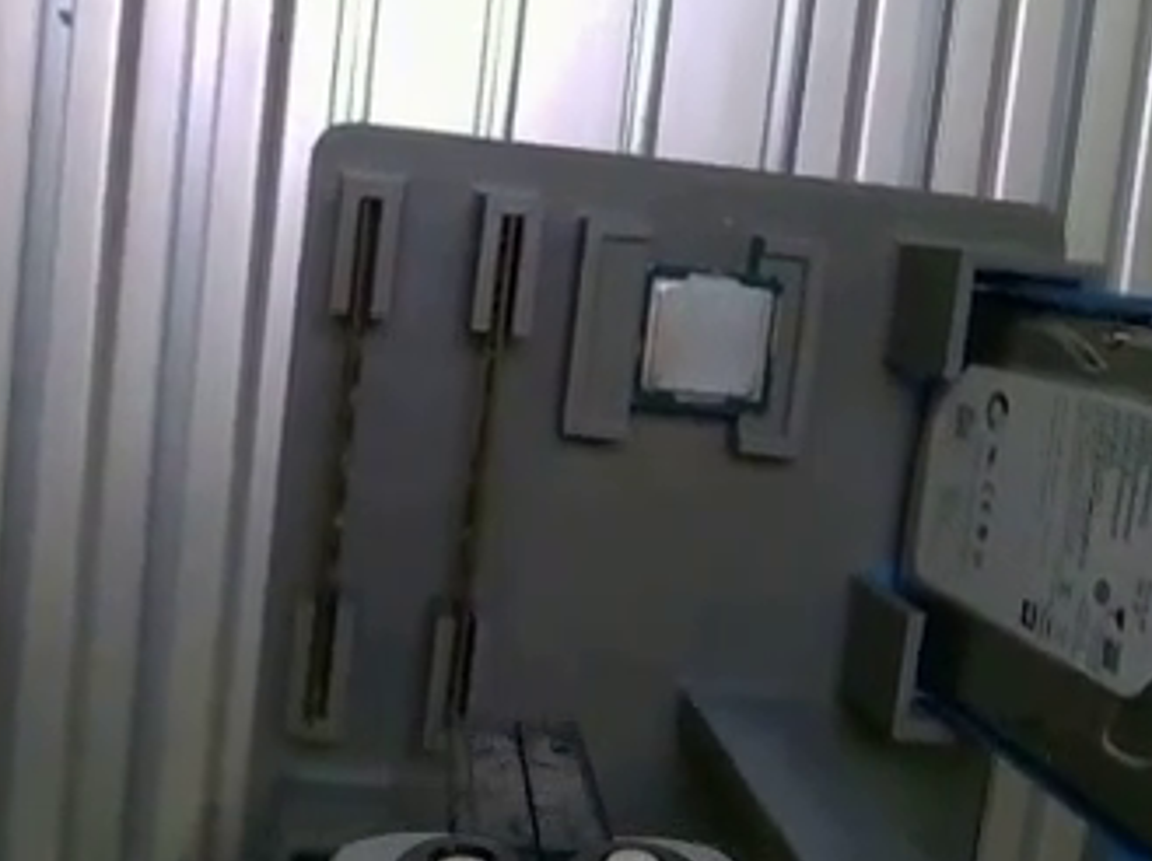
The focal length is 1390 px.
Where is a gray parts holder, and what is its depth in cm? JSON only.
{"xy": [604, 421], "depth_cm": 36.3}
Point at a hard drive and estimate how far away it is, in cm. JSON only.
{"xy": [1150, 631], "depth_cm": 26.9}
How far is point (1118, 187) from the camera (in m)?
0.384
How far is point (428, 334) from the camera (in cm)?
36.6
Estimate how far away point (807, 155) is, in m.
0.377
